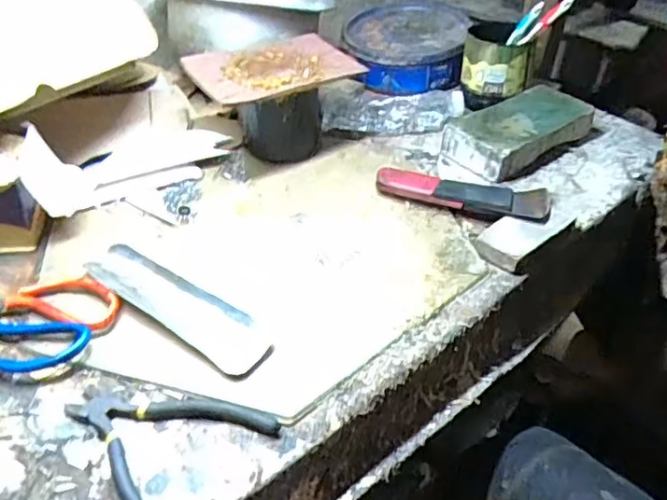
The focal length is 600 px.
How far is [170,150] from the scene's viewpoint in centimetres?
70.0

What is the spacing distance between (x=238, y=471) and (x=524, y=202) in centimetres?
39.1

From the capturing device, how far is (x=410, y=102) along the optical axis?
2.490 ft

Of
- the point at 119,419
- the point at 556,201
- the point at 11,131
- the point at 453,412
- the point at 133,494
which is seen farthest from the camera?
the point at 556,201

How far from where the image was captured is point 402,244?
584 millimetres

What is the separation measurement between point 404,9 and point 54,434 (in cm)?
76.8

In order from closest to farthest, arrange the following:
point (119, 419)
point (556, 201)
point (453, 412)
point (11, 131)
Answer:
point (119, 419), point (453, 412), point (11, 131), point (556, 201)

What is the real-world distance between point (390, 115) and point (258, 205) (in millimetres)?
233

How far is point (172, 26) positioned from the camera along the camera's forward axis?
786 mm

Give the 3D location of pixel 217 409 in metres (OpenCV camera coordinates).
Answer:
(-0.084, 0.116, 0.432)

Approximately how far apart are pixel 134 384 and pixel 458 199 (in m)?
0.357

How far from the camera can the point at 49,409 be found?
1.436 ft

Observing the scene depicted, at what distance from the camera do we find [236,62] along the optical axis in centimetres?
68.8

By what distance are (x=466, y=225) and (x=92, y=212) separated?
38.9 centimetres

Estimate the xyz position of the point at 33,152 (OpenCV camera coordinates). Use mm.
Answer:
(-285, -93, 564)

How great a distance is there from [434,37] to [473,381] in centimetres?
54.4

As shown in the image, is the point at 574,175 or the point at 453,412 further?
the point at 574,175

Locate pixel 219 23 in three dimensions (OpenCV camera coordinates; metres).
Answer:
(-0.141, -0.282, 0.740)

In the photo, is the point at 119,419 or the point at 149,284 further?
the point at 149,284

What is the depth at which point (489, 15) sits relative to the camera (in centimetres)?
106.9

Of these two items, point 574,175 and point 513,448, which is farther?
point 574,175

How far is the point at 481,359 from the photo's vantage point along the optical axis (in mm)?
535

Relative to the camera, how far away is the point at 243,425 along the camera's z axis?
428mm
